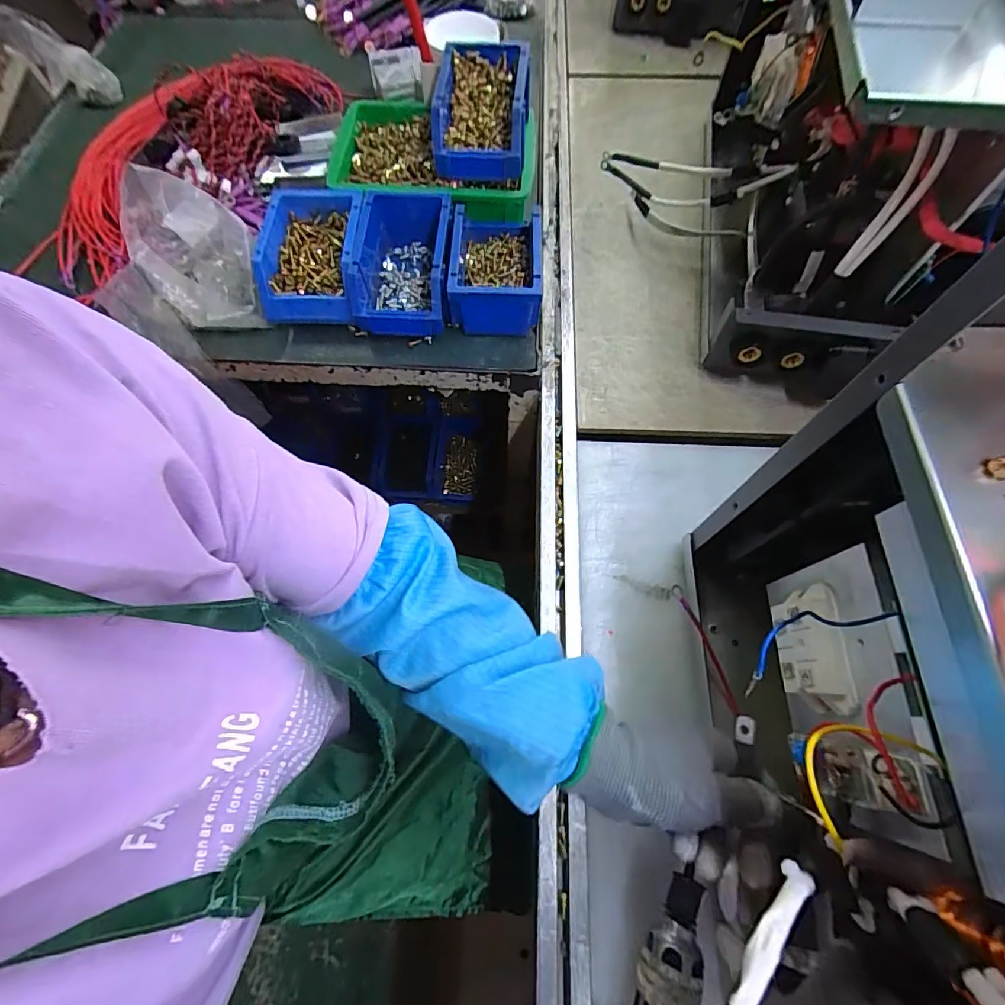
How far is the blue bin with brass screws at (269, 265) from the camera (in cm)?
55.4
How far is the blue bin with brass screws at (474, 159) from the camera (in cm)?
55.5
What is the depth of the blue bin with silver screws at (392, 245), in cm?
55.1
